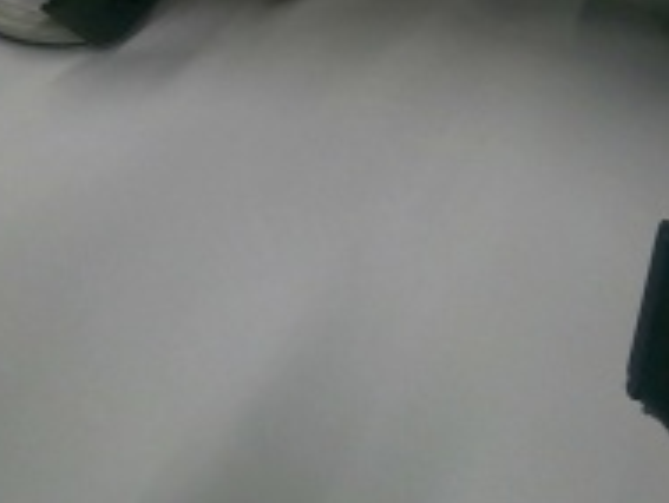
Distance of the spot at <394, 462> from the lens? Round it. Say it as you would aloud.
Eighteen centimetres.
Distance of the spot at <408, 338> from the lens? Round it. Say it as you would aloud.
Twenty centimetres.
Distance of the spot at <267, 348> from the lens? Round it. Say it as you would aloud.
Nineteen centimetres.
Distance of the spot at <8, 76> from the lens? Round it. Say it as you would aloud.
Twenty-two centimetres.
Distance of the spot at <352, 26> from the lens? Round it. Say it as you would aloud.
Twenty-seven centimetres.
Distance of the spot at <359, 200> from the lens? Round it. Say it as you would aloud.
Twenty-three centimetres.
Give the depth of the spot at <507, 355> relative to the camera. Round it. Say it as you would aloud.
Twenty-one centimetres.
